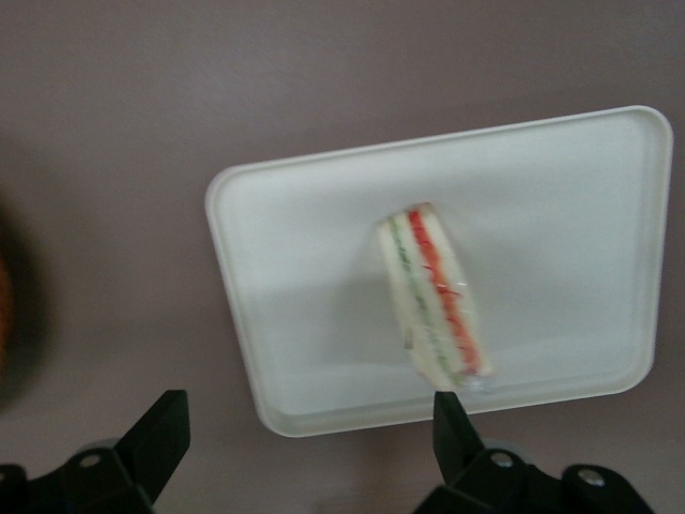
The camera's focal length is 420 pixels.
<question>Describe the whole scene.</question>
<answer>A shallow white tray sits on a plain brownish-grey surface, holding what looks like a wrapped sandwich with red and green layers. Two black gripper fingers reach in from the bottom edge. Part of a dark round shape with some orange-brown in it shows at the left edge.</answer>
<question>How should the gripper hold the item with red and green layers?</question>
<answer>Gently, so it isn't squashed</answer>
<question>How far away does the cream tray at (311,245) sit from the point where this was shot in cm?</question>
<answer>~36.2 cm</answer>
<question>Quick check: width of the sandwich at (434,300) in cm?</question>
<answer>~5.7 cm</answer>
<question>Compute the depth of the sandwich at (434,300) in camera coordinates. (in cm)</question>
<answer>~31.1 cm</answer>
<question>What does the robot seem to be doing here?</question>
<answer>Placing or picking up a sandwich</answer>
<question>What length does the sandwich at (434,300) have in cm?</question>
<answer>~14.8 cm</answer>
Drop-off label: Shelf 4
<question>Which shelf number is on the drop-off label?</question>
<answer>Shelf 4</answer>
